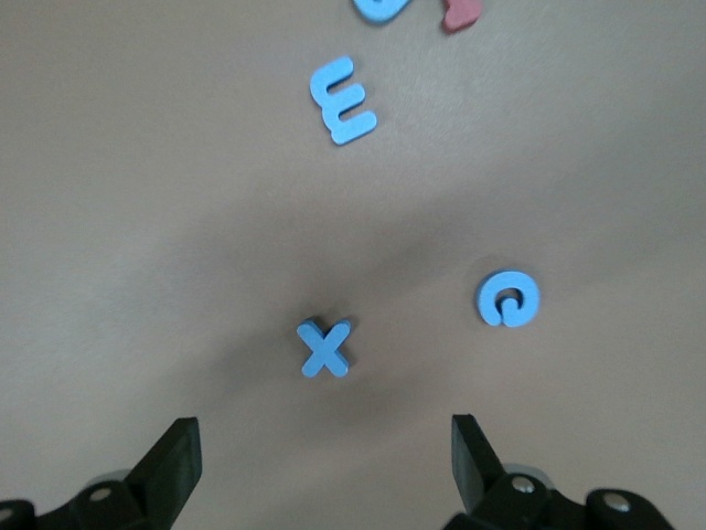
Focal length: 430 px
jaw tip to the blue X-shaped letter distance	3.0 inches
